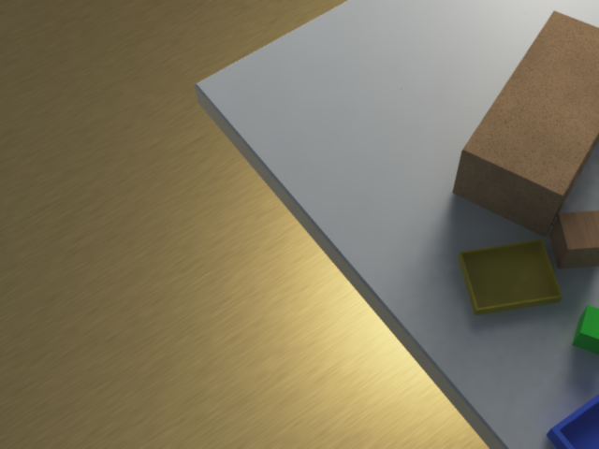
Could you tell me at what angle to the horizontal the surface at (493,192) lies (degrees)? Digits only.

90

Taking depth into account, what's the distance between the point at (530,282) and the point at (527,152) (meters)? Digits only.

0.098

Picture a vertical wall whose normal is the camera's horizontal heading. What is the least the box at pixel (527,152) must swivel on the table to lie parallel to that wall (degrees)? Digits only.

57

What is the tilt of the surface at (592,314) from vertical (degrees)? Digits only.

90

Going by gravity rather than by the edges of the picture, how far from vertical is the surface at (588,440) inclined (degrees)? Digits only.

90

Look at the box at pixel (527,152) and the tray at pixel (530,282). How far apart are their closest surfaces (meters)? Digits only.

0.008

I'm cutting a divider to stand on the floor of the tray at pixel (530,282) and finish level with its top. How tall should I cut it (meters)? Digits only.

0.008

